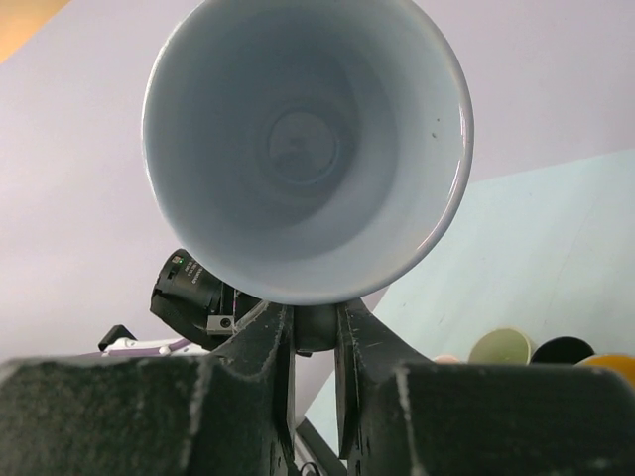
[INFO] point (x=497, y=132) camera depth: 806 mm
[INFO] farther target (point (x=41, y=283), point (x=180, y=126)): point (x=41, y=283)
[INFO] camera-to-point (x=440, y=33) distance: 101 mm
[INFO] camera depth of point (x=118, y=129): 773 mm
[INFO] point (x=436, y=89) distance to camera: 108 mm
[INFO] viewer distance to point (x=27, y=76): 727 mm
